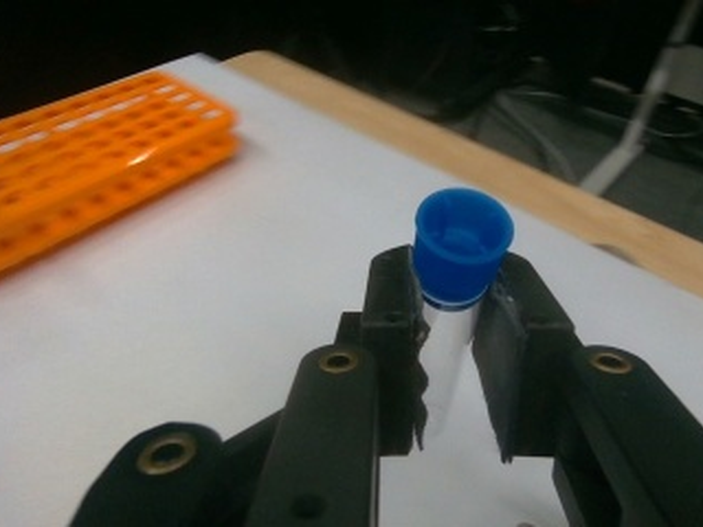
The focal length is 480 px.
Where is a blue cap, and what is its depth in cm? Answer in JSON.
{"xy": [462, 220], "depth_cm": 8.5}
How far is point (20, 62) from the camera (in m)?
0.96
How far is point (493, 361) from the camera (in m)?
0.09
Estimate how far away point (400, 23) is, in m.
1.47
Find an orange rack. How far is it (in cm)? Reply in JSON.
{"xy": [38, 174], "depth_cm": 34.4}
